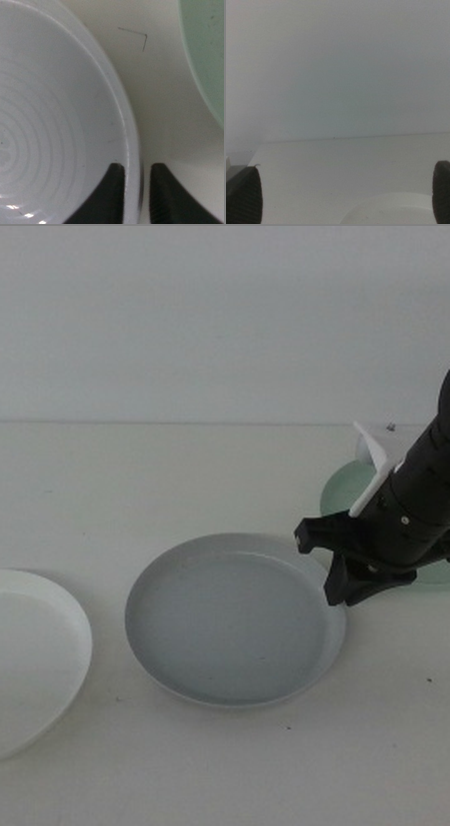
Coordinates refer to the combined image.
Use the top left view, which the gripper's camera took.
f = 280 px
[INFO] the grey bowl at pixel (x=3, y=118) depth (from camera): 0.149 m
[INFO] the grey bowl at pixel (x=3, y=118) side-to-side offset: Left by 0.068 m
